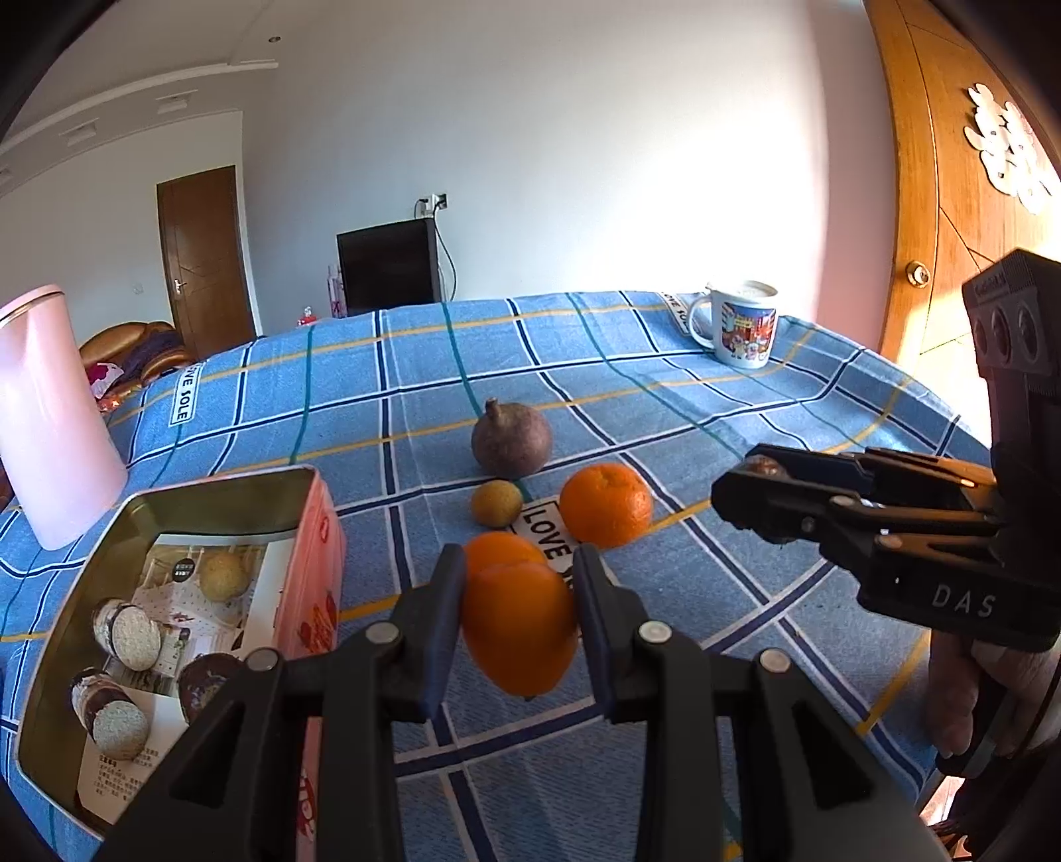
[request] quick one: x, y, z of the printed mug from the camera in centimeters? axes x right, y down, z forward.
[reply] (25.7, -15.2, 39.8)
